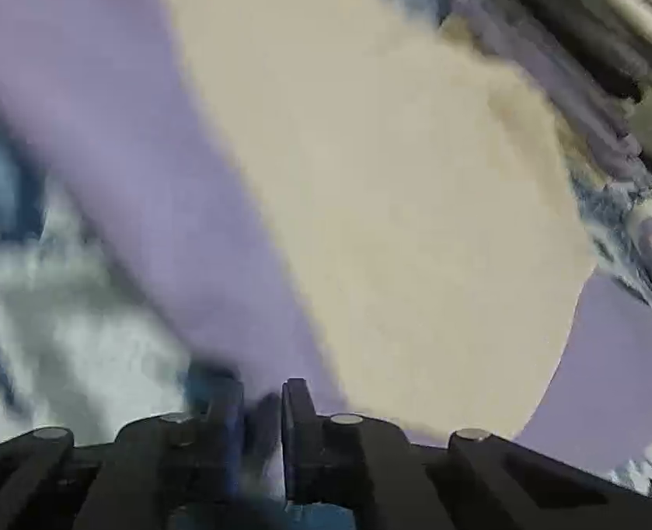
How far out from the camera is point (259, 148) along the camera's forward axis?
0.804 ft

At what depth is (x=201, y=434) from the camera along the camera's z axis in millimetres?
105

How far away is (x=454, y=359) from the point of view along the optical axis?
252mm

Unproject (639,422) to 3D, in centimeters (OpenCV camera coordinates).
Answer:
(22.7, 11.1, 36.1)

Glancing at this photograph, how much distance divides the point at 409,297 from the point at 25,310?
6.36 inches

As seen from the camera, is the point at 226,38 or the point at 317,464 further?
the point at 226,38

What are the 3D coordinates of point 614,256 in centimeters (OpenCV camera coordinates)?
(28.1, -0.8, 51.6)

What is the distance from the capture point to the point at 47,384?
0.476 ft

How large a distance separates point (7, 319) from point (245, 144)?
129 millimetres

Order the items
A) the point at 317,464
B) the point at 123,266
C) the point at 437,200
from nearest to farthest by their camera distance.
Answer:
the point at 317,464, the point at 123,266, the point at 437,200

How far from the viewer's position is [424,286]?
0.27m

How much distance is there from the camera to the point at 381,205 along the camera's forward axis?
281 mm

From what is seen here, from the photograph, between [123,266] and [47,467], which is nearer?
[47,467]

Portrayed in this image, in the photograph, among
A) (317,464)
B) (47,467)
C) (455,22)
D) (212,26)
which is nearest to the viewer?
(47,467)

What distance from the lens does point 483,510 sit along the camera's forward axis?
7.7cm

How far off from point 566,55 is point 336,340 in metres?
0.49

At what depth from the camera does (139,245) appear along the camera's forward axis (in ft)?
0.59

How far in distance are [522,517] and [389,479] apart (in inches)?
0.86

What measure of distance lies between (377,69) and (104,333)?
0.27 m

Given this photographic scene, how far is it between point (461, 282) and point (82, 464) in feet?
0.76

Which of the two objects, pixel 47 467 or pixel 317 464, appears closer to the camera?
pixel 47 467

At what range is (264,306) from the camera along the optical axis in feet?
0.65

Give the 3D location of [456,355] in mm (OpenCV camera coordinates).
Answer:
(59, 40, 255)
